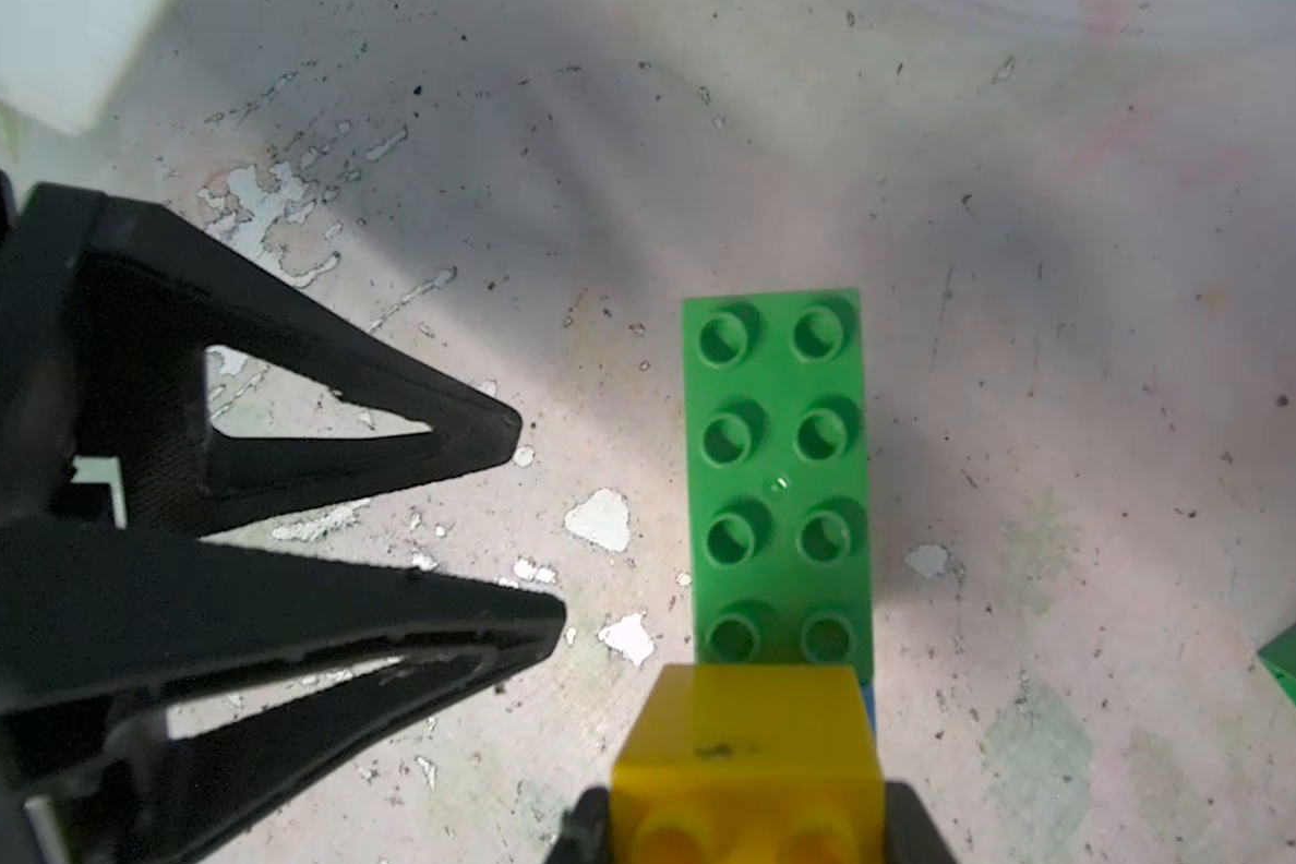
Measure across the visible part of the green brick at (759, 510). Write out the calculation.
Real span ≈ 3.1 cm
Opposite edges: (689, 513), (869, 506)
Span in the image = √((869 - 689)² + (513 - 506)²) = 180 px
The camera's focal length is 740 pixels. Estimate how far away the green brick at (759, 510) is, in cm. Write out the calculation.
Distance = focal length · real span / span in the image = 740 · 3.1 / 180 = 12.7 cm
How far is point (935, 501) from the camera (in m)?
0.222
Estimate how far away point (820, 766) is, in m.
0.084
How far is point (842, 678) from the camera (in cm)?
11.2
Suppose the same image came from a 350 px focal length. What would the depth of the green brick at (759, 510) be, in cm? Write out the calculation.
Distance = focal length · real span / span in the image = 350 · 3.1 / 180 = 6.0 cm
